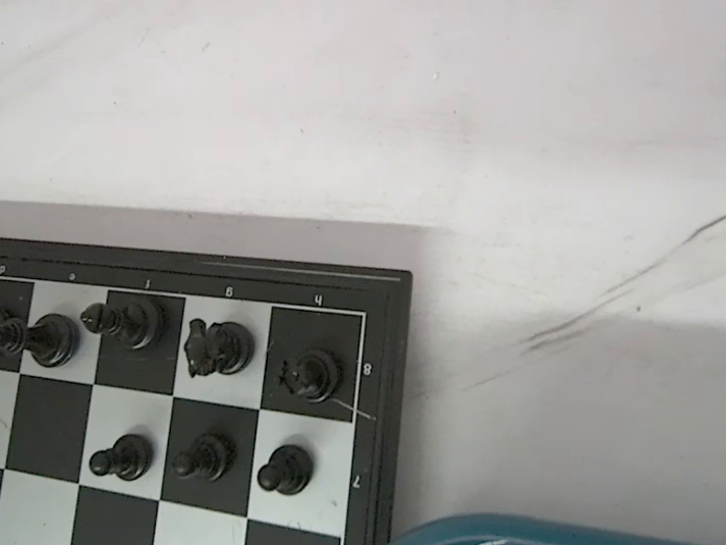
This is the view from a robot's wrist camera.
The point at (521, 94) sits 0.256 m from the camera.
Of the two, the point at (91, 161) and the point at (631, 330), the one nearest the camera is the point at (631, 330).
In camera coordinates, the point at (241, 10) has a depth of 0.293 m.
The estimated depth of the point at (597, 311) from the camera is 0.239 m.
In camera coordinates, the point at (122, 95) has a depth of 0.305 m.
